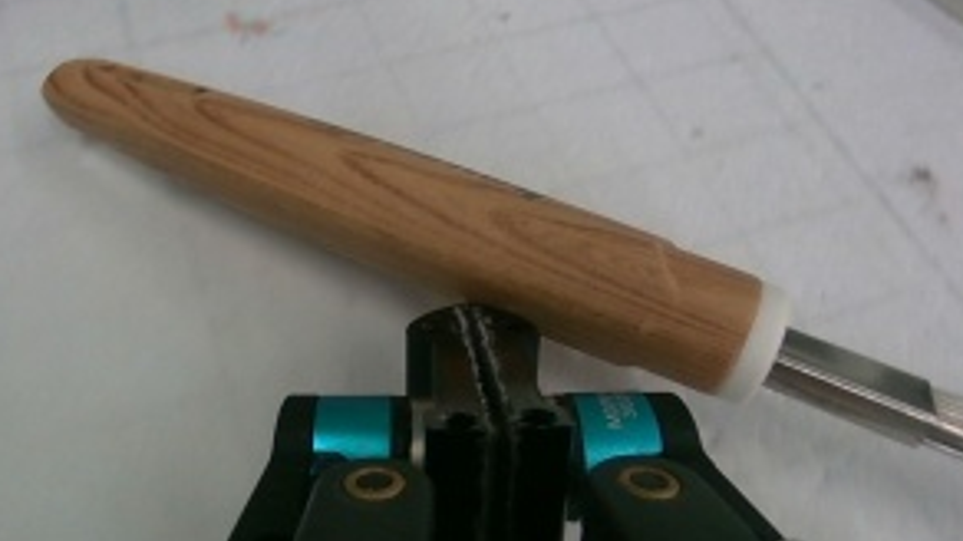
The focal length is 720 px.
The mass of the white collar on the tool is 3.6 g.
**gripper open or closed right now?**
The gripper looks closed, with its two fingertips together.

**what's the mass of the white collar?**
3.6 g

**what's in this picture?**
A tool with a brown wooden handle, a white collar and a metal shaft lies on a pale, lightly marked surface, with a black and teal gripper in front of it.

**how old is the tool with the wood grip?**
Can't tell from the photo.

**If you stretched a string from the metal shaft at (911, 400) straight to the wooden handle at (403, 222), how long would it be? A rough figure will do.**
approximately 8 centimetres

